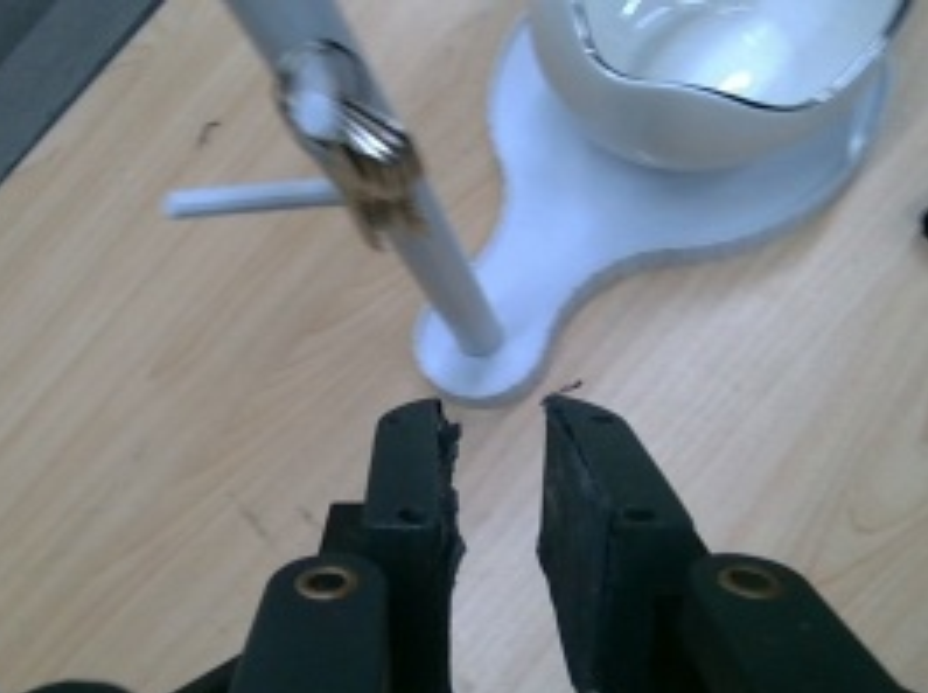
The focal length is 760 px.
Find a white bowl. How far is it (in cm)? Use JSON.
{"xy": [660, 106], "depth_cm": 25.7}
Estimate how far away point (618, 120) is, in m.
0.274
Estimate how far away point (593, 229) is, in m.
0.325
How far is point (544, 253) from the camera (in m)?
0.329
